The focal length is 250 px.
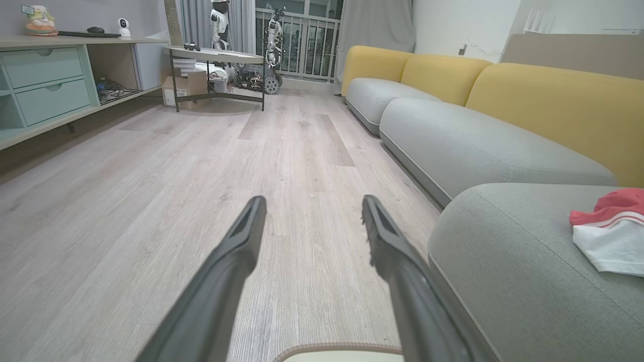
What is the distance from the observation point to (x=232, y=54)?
81.67 inches

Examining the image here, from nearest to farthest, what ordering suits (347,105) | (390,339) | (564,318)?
(564,318) → (390,339) → (347,105)

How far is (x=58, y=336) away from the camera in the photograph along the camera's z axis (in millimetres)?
483

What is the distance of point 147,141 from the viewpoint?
1396 mm

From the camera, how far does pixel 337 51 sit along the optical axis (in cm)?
349.8

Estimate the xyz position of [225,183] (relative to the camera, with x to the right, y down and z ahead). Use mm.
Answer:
(-428, 52, 1102)

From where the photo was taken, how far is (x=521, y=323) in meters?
0.407

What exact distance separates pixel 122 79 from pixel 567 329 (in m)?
2.354

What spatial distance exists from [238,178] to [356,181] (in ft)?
1.901

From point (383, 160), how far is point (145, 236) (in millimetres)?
1261

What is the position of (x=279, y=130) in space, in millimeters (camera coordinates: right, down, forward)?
(-301, -306, 1823)

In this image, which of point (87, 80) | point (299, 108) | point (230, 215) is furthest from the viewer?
point (299, 108)

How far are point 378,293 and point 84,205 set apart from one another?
3.460 ft

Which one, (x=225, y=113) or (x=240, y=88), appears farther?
(x=240, y=88)

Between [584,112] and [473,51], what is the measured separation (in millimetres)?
1380

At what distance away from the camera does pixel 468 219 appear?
562 millimetres

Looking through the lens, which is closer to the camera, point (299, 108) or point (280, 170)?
point (280, 170)

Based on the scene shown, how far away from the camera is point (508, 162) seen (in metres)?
0.801

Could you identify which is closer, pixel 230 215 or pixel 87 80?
pixel 230 215

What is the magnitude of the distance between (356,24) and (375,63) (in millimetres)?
933

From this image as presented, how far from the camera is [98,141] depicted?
52.41 inches

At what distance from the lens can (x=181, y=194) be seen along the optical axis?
0.990 meters

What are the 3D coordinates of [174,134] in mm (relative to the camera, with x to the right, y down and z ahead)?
(-913, -233, 1522)
